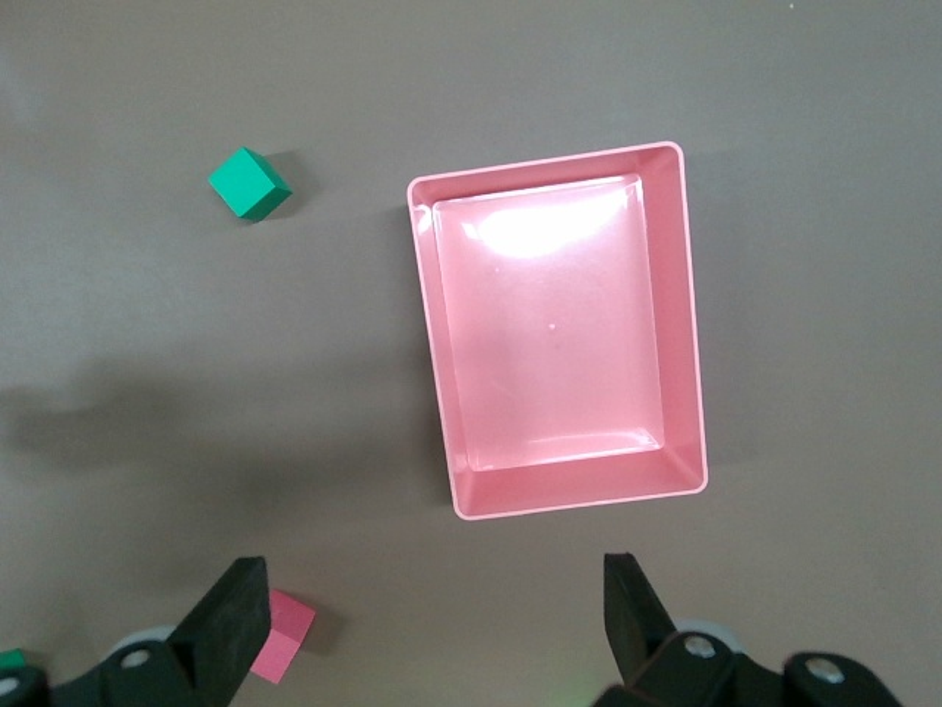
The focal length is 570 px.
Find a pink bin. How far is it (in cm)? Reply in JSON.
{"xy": [554, 261], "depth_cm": 59.9}
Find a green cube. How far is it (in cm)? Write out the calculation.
Pixel: (246, 183)
Endpoints: (228, 204), (270, 167)
Size in the image = √((270 − 228)² + (204 − 167)²) = 56 px
Actual size ≈ 5.4 cm
Distance = focal length × actual size ÷ size in the image = 570 × 5.4 ÷ 56 = 55.0 cm
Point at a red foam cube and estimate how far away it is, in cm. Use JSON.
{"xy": [292, 619], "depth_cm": 64.6}
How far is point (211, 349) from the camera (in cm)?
62.8
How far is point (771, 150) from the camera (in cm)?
57.5
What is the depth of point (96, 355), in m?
0.633
